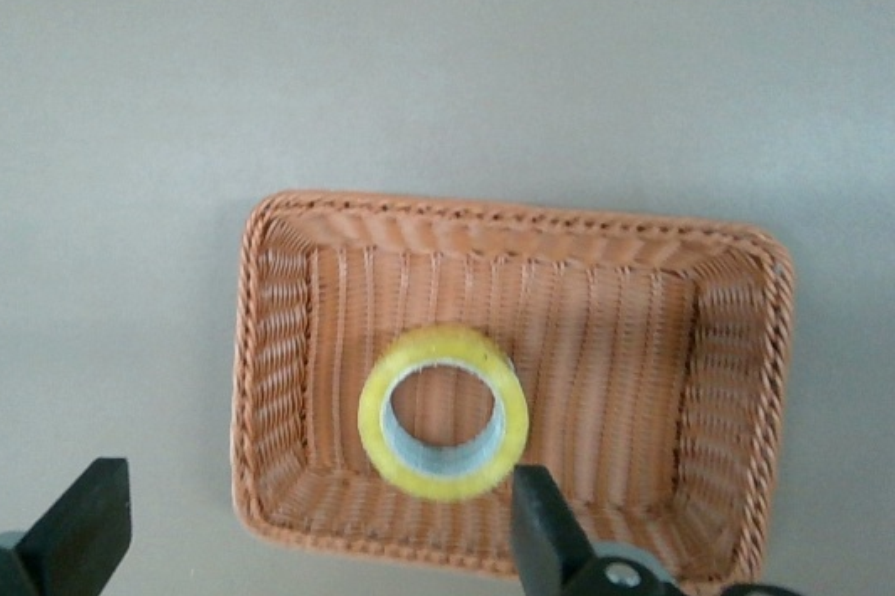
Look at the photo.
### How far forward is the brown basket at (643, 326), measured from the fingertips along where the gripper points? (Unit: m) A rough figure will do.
0.29 metres forward.

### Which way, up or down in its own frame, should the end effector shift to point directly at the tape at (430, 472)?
Go down.

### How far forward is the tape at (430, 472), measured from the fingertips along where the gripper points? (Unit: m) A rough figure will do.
0.27 metres forward.

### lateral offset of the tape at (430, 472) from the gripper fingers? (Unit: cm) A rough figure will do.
Should be 6 centimetres right.

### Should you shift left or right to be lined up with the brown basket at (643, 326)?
Right, as far as I can tell.

